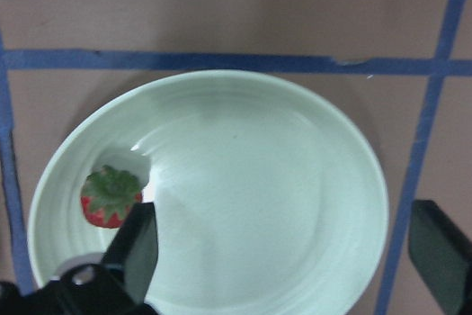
Query: From the jaws, how far left or right is the strawberry in inches? Round it.
Result: 3 inches left or so.
Query: Moving forward 2 inches along where it's aimed, does the hand stay short of the pale mint plate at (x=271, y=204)? Yes or no?
Result: yes
Query: Along the approach axis only, how far from the fingertips to the strawberry in inches? Round it.
Result: The strawberry is 2 inches ahead.
